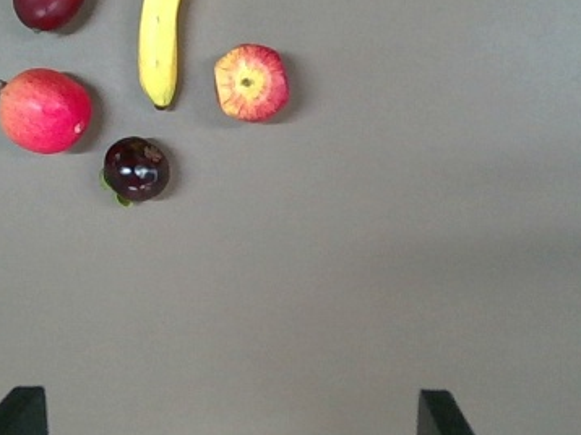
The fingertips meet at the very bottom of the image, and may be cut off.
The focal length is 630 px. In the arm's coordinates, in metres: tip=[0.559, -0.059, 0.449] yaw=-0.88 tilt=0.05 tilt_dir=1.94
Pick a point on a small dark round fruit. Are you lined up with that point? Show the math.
Small dark round fruit: pixel (133, 172)
Where the gripper would land: (281, 213)
Error right in the picture ≈ -0.131 m
Error up in the picture ≈ 0.045 m
Picture right, in the arm's axes = (cos(yaw), sin(yaw)) = (cos(-0.88), sin(-0.88)) = (0.637, -0.771)
Picture up, in the arm's axes = (-sin(yaw), cos(yaw)) = (0.771, 0.637)
Move = error right × picture right + error up × picture up = -0.131 × (0.637, -0.771) + 0.045 × (0.771, 0.637) = (-0.049, 0.130) m
Target = tip + move = (0.559, -0.059) + (-0.049, 0.130) = (0.510, 0.071) m
Distance to move = √((-0.049)² + 0.130²) = 0.139 m
Lined up (within 0.02 m)? 0.139 ≥ 0.02, so no
